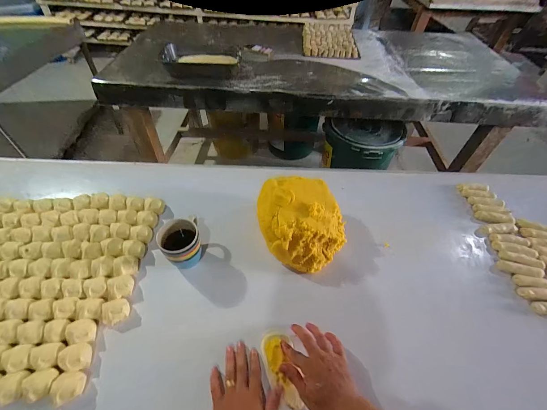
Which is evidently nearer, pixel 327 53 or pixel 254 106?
pixel 327 53

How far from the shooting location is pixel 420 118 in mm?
1288

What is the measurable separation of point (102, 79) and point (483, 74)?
2.006 m

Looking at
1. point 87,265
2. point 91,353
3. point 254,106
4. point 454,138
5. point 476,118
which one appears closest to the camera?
point 91,353

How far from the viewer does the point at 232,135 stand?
2104 mm

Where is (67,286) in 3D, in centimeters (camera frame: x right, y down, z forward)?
(-43.6, 17.3, 54.8)

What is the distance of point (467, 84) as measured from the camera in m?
1.411

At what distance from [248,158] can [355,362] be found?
186.5cm

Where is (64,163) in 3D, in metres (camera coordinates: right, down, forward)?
(-0.614, -0.121, 0.758)

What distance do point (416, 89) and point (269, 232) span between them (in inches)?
43.52

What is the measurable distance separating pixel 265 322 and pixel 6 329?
1.646 ft

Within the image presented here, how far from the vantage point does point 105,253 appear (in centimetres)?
59.9

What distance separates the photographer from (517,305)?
0.610 metres

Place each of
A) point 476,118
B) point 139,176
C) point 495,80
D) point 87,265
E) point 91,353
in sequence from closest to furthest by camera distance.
point 91,353 < point 87,265 < point 139,176 < point 476,118 < point 495,80

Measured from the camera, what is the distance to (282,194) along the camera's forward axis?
58.0 cm

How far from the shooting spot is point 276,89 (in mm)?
1167

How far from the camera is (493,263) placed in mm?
666

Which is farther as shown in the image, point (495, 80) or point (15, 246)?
point (495, 80)

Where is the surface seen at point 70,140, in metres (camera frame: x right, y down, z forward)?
(-1.574, -0.499, 2.009)

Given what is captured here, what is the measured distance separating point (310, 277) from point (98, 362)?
460mm

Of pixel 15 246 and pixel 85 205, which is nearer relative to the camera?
pixel 15 246

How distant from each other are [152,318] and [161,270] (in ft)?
0.349

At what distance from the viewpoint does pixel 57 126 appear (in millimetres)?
1914
